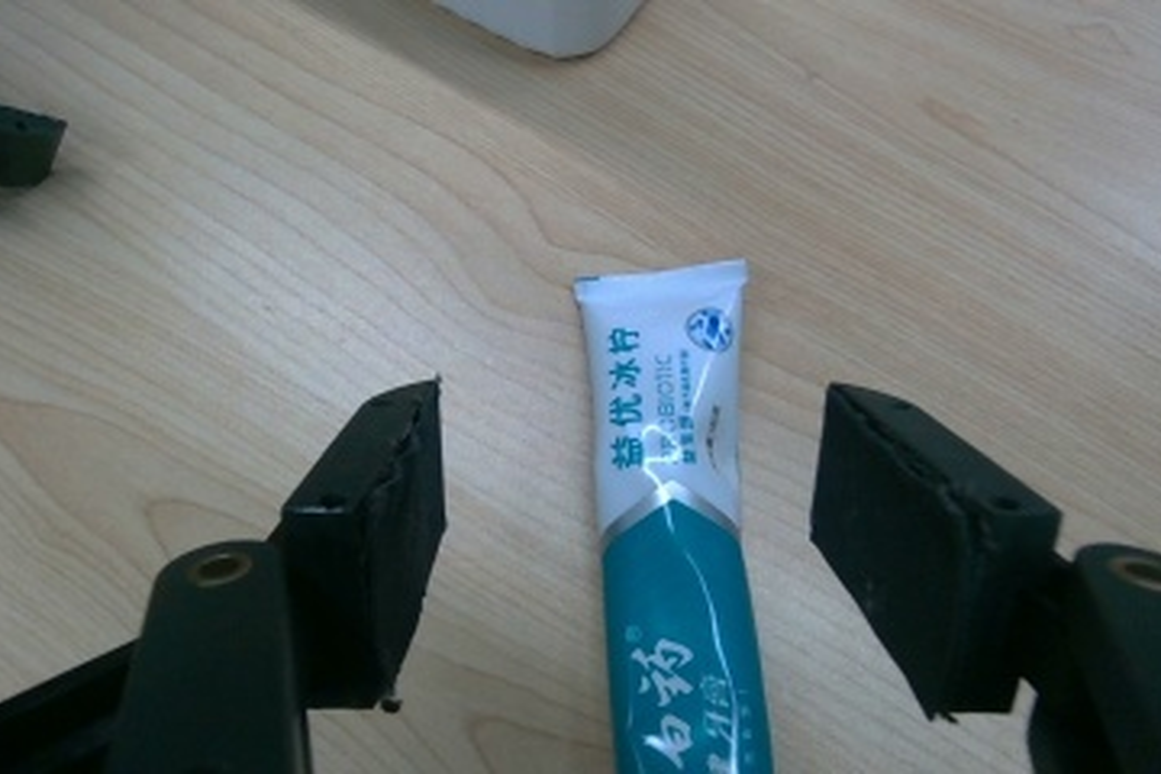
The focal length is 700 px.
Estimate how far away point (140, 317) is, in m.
0.192
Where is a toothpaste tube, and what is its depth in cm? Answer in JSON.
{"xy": [662, 314], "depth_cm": 18.0}
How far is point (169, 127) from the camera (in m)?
0.213
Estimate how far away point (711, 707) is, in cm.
14.4
